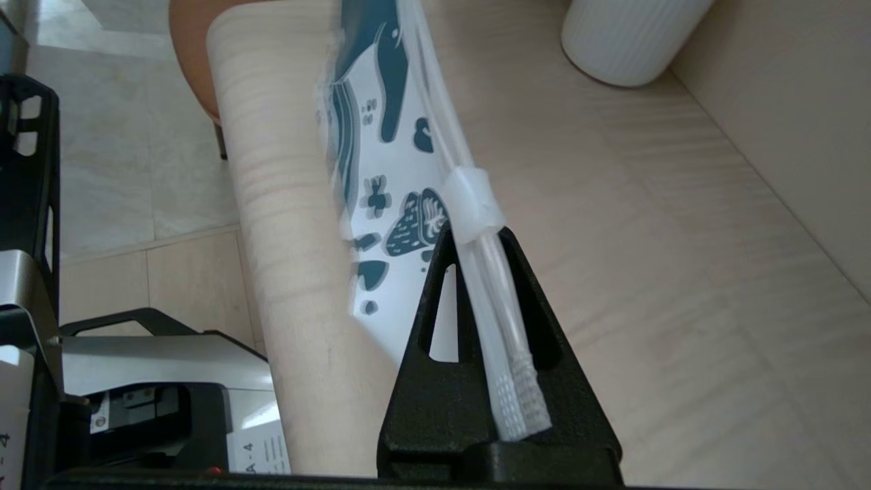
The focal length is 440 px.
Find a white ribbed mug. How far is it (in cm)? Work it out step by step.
Pixel: (624, 35)
Opposite edges: (562, 43), (682, 43)
Size in the image = 682 - 562 = 120 px
Physical size ≈ 8.5 cm
Depth = focal length × physical size / size in the image = 440 × 8.5 / 120 = 31.2 cm
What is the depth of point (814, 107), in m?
0.283
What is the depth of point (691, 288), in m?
0.252
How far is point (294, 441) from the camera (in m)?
0.186
